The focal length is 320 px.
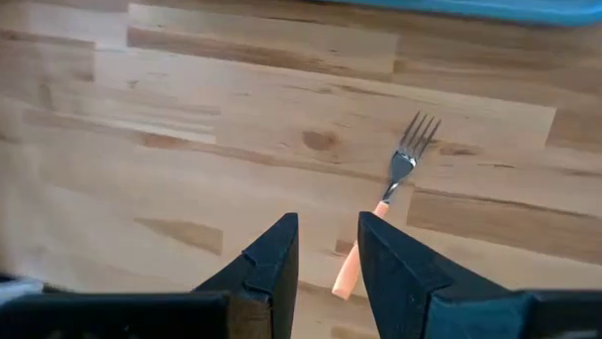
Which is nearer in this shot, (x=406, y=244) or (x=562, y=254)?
(x=406, y=244)

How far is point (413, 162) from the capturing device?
0.31 m

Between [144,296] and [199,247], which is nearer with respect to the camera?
[144,296]

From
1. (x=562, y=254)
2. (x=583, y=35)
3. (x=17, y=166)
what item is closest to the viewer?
(x=583, y=35)

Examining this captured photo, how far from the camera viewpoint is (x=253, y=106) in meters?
0.33

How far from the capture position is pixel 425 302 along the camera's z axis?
62 mm

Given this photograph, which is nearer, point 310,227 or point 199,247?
point 310,227

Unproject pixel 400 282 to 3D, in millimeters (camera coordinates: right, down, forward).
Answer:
(22, 26, 72)

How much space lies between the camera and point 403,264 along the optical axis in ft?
0.23

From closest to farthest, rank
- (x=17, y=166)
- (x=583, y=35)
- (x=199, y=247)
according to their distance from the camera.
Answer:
(x=583, y=35), (x=199, y=247), (x=17, y=166)

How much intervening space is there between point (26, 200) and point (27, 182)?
25 millimetres

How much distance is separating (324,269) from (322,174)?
10.3cm

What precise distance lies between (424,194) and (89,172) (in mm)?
381

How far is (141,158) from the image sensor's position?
0.36 metres

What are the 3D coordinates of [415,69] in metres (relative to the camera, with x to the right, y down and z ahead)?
(0.105, -0.091, 0.293)

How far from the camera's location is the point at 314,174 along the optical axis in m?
0.33

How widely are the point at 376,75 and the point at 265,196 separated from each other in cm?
16.5

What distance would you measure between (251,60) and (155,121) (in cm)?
12.8

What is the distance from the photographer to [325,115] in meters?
0.32

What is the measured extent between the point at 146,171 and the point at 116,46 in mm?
140

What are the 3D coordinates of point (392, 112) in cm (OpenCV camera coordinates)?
(8.7, -5.4, 30.4)

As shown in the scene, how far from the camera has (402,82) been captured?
11.69 inches

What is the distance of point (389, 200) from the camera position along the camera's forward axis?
0.32 metres
